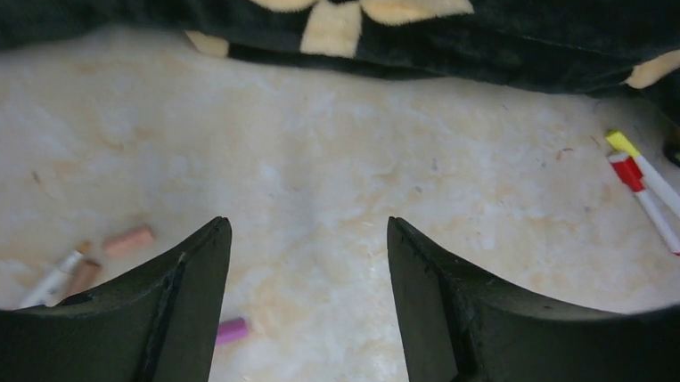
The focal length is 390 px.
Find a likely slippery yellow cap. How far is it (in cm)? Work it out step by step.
Location: (615, 137)
Opposite edges: (609, 132), (634, 158)
Span in the image = sqrt((634 - 609)^2 + (158 - 132)^2) = 36 px
Physical span: about 3.3 cm
Depth = focal length * physical span / span in the image = 390 * 3.3 / 36 = 35.8 cm
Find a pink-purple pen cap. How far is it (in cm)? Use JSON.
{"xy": [232, 329], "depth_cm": 25.5}
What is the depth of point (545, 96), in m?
0.35
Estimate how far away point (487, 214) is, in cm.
31.9
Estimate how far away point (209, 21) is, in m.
0.23
